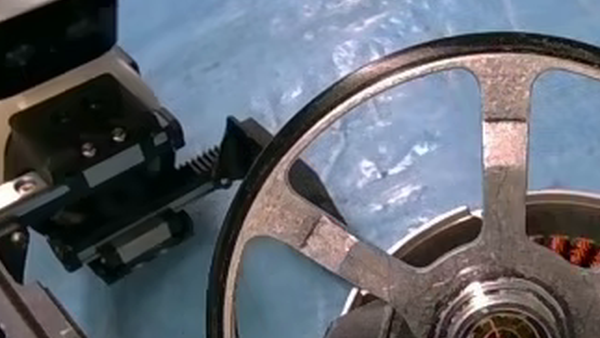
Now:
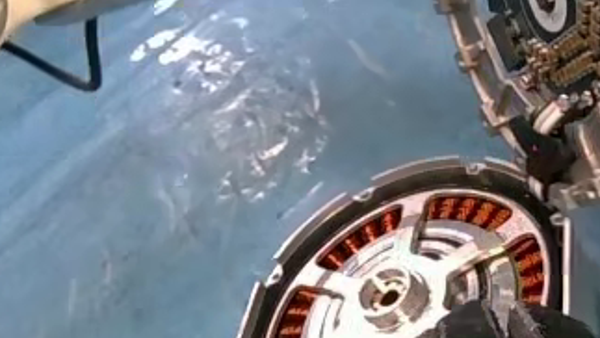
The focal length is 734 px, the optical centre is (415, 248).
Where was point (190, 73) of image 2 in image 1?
out of view
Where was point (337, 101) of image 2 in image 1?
hidden
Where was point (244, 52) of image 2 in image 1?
out of view
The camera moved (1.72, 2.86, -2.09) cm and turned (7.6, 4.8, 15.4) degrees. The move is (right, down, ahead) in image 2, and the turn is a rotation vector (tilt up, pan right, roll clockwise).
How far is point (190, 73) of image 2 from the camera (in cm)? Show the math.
Same point in image 1: out of view, so can't triangulate
Estimated depth ≈ 42.0 cm
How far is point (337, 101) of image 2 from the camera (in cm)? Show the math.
Same point in image 1: hidden, so can't triangulate
Estimated depth ≈ 32.6 cm
